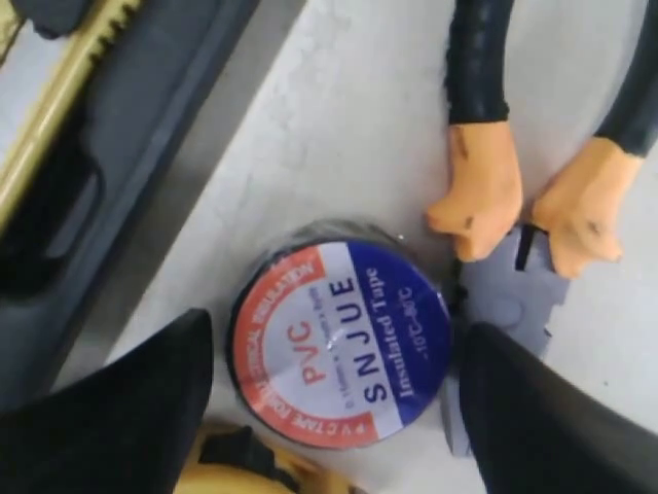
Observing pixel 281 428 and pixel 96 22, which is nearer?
pixel 96 22

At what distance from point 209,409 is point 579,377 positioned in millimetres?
102

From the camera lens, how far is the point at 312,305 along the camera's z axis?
115mm

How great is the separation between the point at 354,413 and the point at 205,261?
0.05m

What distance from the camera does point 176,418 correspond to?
9.6 centimetres

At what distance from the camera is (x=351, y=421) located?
121 millimetres

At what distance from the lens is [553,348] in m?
0.14

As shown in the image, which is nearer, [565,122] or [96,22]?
[96,22]

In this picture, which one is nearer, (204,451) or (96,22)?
(96,22)

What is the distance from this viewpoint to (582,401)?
8.3 centimetres

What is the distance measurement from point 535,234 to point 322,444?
7.1cm

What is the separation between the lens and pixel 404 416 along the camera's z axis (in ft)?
0.40

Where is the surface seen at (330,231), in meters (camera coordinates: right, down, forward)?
(0.001, 0.001, 0.119)

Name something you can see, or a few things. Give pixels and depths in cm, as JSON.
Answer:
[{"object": "tape roll", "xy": [308, 355], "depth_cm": 11.8}]

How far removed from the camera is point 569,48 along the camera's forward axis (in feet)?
0.41

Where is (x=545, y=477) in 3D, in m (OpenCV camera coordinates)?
(0.034, 0.039, 0.079)

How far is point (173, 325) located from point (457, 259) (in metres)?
0.07

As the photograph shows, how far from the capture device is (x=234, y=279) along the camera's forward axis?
131 millimetres
